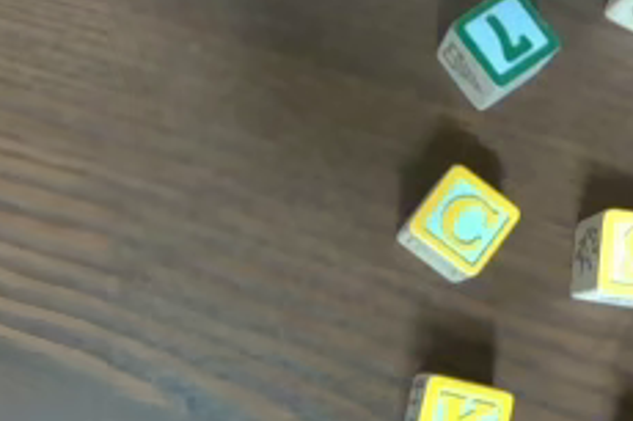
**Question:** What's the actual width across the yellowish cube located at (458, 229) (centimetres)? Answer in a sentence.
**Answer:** The true width of the yellowish cube located at (458, 229) is 3.1 cm.

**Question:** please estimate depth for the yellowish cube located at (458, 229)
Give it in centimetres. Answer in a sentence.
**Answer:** Measured from the camera, the yellowish cube located at (458, 229) is 31.4 cm away.

